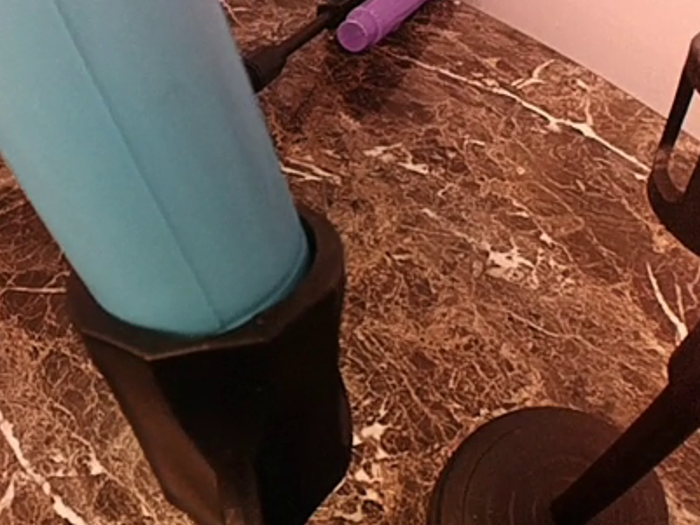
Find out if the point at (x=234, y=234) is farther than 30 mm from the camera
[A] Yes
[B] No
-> A
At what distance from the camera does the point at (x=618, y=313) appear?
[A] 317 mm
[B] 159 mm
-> A
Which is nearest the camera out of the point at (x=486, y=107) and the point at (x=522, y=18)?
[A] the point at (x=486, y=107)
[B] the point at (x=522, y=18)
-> A
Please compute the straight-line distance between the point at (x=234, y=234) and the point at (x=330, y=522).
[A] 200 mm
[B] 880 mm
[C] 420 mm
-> A
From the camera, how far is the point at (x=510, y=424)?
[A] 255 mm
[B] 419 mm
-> A
